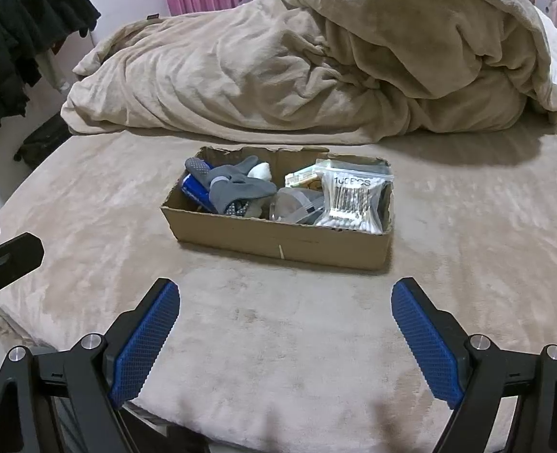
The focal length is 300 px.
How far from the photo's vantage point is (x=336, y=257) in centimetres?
30.8

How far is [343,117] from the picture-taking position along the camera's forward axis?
46.7 centimetres

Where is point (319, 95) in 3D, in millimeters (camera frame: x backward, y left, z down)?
(-452, -68, -214)

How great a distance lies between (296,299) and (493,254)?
0.243 m

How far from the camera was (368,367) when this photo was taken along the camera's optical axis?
244mm

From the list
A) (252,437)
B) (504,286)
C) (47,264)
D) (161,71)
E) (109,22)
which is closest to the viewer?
(252,437)

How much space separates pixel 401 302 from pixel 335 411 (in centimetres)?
18.3

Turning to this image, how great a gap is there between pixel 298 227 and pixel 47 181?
25.78 inches

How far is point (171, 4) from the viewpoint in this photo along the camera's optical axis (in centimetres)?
223.0

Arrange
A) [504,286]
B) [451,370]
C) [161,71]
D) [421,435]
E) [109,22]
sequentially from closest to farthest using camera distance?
[451,370] → [421,435] → [504,286] → [161,71] → [109,22]

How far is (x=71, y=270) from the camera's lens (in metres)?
0.367

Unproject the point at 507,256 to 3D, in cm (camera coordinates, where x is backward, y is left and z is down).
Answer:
(-28.3, -27.8, 4.4)

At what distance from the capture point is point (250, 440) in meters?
0.231

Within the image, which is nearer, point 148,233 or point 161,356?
point 161,356

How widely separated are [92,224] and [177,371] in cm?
29.9

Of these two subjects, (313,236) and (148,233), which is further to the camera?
(148,233)

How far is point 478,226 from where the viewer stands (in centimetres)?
32.1

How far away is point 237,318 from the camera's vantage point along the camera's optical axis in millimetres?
299

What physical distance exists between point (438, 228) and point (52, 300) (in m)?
0.543

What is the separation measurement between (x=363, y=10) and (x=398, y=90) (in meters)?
0.166

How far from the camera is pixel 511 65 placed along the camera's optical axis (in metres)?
0.333

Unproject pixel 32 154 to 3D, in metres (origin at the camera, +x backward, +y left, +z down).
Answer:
(-1.230, 1.419, -0.369)

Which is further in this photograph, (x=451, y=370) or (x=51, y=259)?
(x=51, y=259)
